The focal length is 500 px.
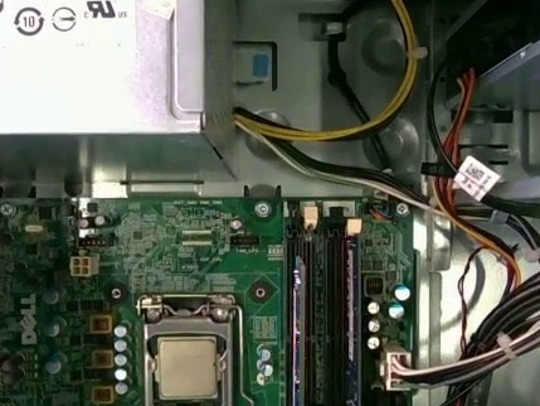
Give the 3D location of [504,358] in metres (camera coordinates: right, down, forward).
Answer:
(0.092, 0.061, 0.192)

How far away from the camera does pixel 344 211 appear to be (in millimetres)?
256

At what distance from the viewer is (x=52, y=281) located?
0.26 meters

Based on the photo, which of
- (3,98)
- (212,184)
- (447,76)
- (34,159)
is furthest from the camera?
(212,184)

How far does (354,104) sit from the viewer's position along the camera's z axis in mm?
270

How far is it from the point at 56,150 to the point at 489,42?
0.17m

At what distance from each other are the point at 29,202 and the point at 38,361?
0.272 feet

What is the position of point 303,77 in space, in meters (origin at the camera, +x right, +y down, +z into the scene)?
(0.018, -0.067, 0.272)

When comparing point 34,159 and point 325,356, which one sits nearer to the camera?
point 34,159

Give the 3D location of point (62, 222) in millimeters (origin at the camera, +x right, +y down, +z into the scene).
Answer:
(-108, 10, 258)

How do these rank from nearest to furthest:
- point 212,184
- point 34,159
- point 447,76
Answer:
point 34,159 < point 447,76 < point 212,184

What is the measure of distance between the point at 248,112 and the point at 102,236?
98mm

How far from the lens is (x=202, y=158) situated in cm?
16.7

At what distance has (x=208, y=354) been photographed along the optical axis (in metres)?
0.25

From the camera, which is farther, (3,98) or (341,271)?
(341,271)

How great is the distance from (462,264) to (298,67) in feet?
0.45

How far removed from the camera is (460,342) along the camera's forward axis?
26.9 centimetres

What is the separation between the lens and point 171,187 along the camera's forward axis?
0.27 meters

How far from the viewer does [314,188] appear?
0.875 feet

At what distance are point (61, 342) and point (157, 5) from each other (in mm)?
198

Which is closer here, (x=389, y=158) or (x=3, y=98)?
(x=3, y=98)

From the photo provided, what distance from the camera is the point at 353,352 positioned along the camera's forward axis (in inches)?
9.69

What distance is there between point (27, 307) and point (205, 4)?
200 millimetres
